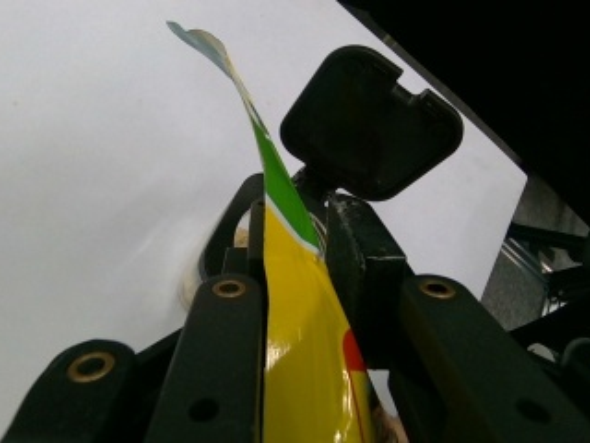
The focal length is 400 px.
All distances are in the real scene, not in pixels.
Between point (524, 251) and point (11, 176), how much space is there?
5.011 ft

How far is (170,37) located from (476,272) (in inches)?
13.30

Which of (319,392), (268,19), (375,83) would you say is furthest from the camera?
(268,19)

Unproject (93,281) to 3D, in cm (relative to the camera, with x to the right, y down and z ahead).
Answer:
(-12.5, 3.7, 24.0)

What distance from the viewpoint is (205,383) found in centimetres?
5.4

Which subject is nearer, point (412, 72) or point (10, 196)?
point (10, 196)

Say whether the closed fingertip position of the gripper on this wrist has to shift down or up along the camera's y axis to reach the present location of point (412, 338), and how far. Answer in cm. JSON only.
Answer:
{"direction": "down", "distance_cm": 1.9}

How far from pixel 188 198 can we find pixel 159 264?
53 mm

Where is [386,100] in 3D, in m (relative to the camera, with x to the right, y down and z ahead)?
(0.041, -0.054, 0.183)

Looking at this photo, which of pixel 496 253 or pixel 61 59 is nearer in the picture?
pixel 61 59

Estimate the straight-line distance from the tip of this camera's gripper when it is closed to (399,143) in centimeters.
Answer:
10.4

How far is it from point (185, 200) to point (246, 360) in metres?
0.239

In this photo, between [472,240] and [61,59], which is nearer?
[61,59]

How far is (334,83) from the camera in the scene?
0.604 ft

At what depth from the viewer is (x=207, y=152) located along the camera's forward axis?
30.4cm

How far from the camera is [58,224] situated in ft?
0.793

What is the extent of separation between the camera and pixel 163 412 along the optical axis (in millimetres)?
50

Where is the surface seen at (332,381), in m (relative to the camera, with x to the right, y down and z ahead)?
(0.007, 0.029, 0.072)

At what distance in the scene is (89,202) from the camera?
0.254 metres

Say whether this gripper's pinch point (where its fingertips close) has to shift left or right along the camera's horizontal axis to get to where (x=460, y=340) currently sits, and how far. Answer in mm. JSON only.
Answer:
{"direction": "right", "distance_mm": 24}

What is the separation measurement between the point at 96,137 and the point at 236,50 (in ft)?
0.490

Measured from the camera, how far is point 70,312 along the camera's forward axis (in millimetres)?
229

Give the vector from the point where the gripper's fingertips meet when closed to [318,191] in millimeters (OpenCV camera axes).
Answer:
(11, -20, 121)

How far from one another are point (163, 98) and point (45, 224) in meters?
0.128

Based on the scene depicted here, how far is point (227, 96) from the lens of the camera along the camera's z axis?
12.95 inches

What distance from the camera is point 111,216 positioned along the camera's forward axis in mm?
257

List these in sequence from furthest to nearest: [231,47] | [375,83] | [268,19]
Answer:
1. [268,19]
2. [231,47]
3. [375,83]
